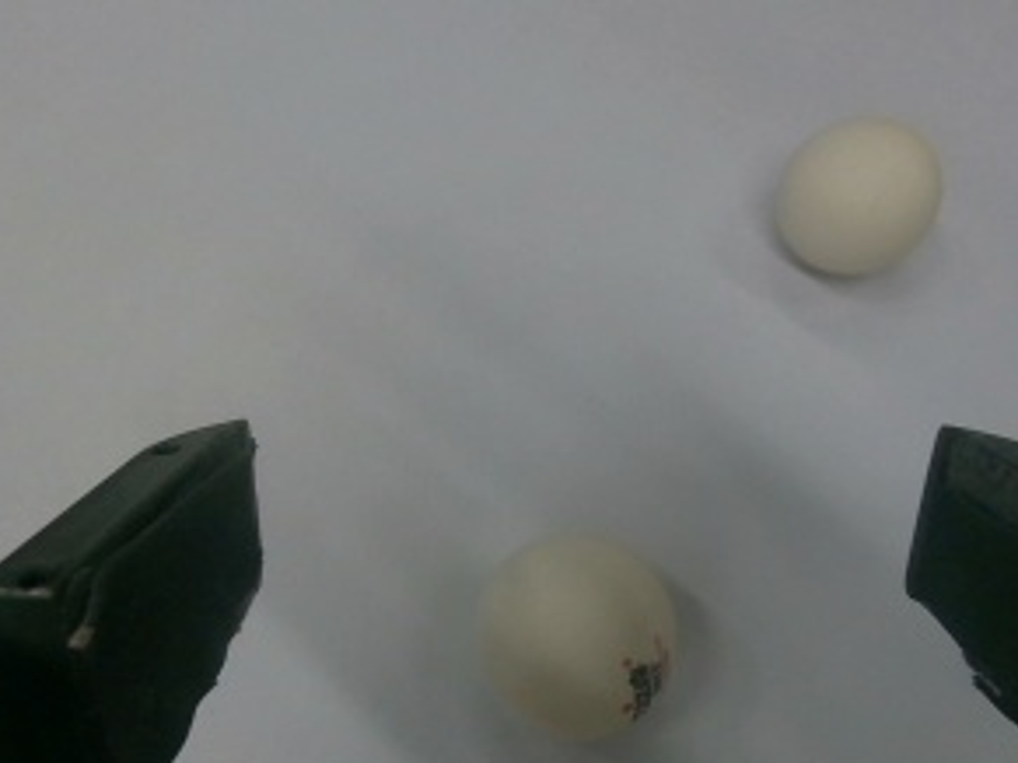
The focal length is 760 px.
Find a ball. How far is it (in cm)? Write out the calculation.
Position in the image: (575, 603)
Edge pixels: (577, 537), (577, 740)
Size in the image = 740 − 537 = 203 px
Real size ≈ 3.8 cm
Depth = focal length × real size ÷ size in the image = 760 × 3.8 ÷ 203 = 14.2 cm
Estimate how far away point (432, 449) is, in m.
0.194
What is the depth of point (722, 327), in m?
0.210
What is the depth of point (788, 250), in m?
0.221
